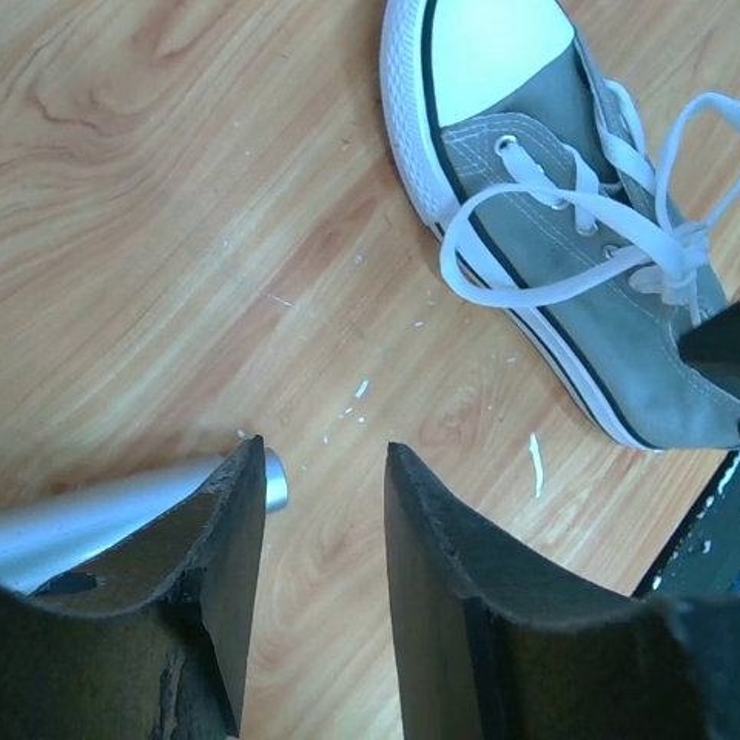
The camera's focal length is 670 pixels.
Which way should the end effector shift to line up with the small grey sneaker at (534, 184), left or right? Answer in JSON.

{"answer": "right"}

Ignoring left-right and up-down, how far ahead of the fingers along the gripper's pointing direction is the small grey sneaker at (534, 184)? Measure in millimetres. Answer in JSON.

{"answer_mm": 137}

